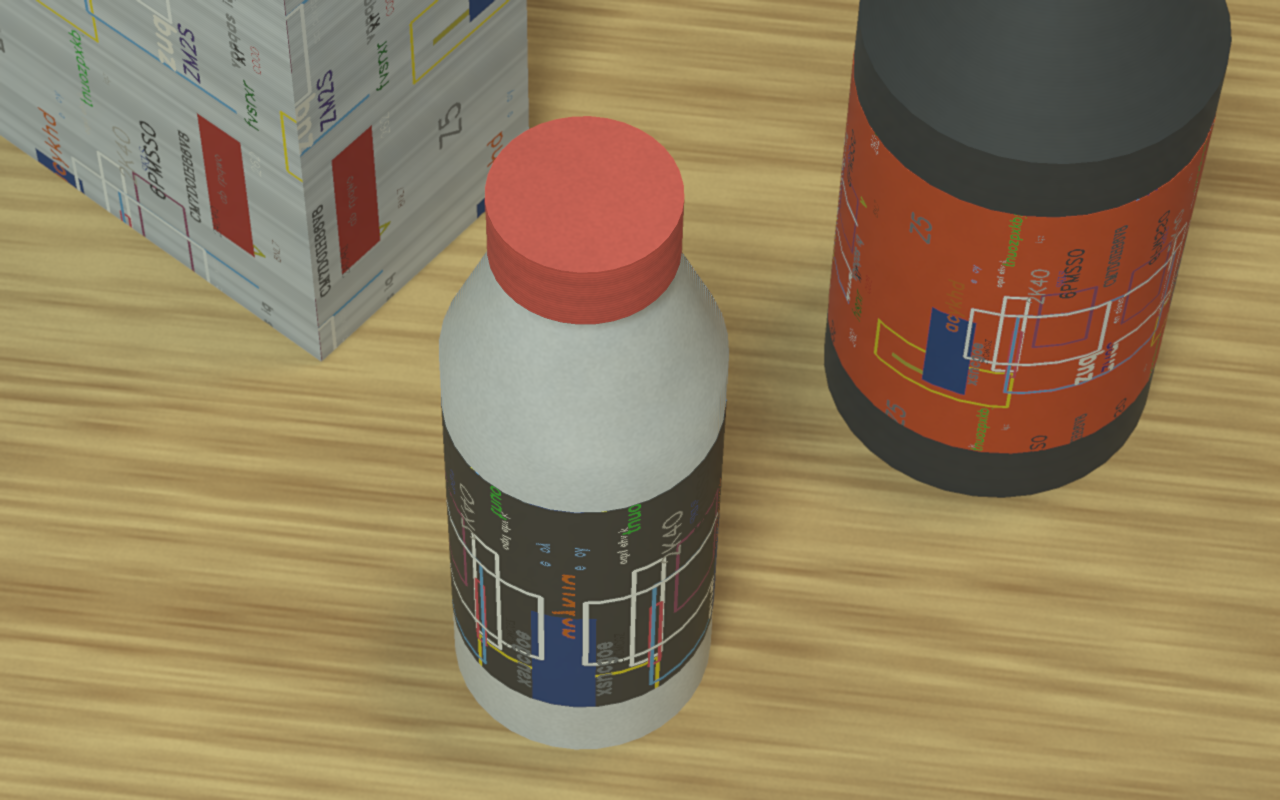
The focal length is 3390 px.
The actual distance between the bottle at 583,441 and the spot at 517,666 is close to 2.8 inches.
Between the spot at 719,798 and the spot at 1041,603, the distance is 2.8 inches.
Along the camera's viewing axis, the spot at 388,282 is 25.6 inches out.
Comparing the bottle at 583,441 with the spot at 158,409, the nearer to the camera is the bottle at 583,441.
